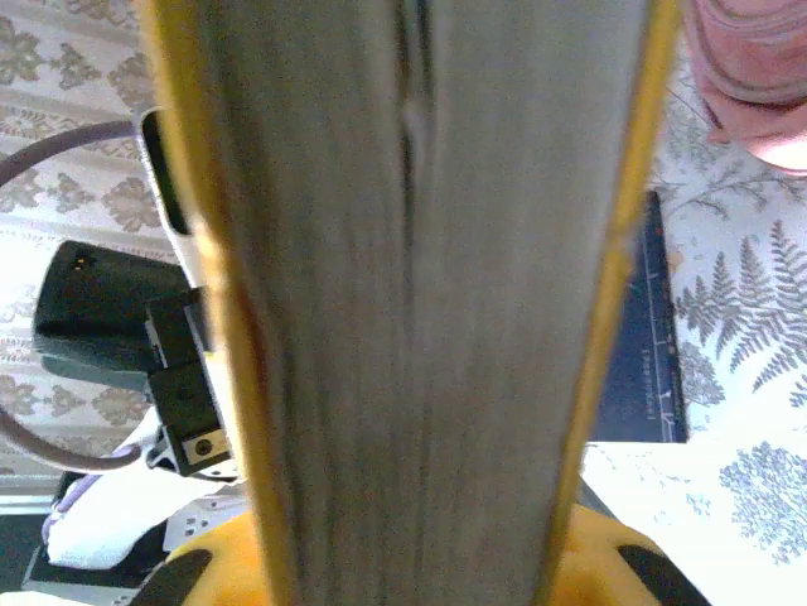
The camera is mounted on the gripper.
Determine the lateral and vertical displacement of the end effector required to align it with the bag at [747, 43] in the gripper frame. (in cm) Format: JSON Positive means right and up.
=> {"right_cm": 16.5, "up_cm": 8.6}
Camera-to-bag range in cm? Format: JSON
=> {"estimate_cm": 23.5}
